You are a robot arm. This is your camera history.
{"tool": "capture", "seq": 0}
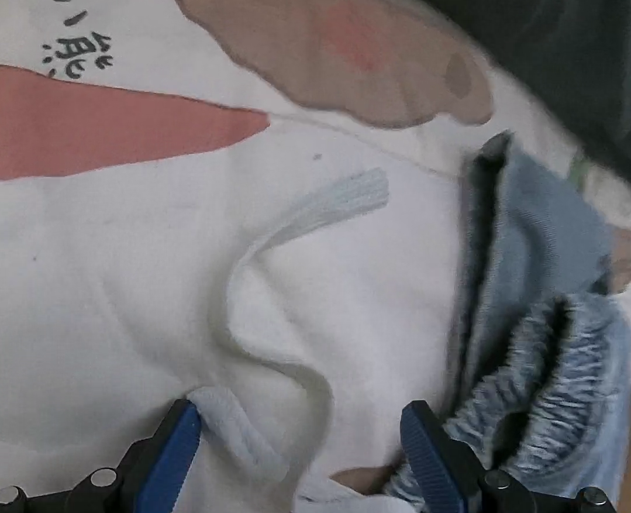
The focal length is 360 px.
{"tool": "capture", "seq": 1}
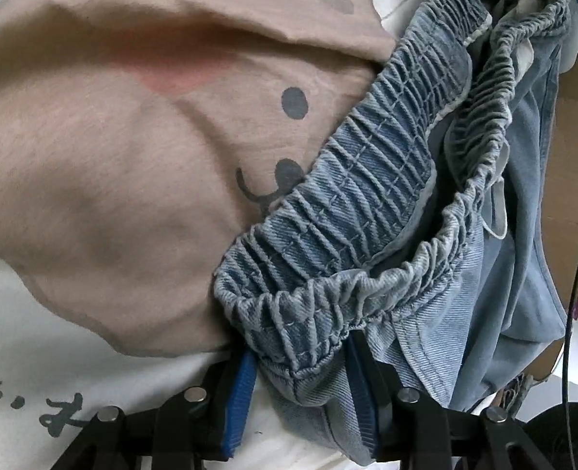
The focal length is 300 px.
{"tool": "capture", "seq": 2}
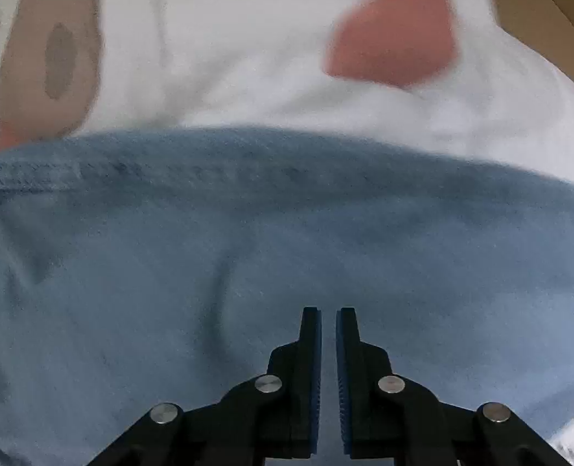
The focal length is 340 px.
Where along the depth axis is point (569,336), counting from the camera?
15.2 cm.
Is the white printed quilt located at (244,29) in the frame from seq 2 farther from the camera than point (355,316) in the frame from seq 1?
Yes.
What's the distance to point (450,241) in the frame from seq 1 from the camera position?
11.2 cm.
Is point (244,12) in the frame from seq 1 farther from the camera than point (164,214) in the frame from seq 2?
No.
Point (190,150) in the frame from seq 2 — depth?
14.8 cm.
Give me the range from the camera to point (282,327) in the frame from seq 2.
15.5 cm.
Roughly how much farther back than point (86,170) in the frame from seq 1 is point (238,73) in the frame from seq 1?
2.1 cm.
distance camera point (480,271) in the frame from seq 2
15.6 cm.
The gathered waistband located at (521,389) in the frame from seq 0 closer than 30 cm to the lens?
Yes.
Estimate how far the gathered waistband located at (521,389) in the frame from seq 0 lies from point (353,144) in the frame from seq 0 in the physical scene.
13.5 cm.
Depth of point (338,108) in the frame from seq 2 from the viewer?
15.5 cm.
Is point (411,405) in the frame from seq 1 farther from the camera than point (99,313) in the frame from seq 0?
No.
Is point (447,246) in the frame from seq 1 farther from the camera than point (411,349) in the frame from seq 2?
No.
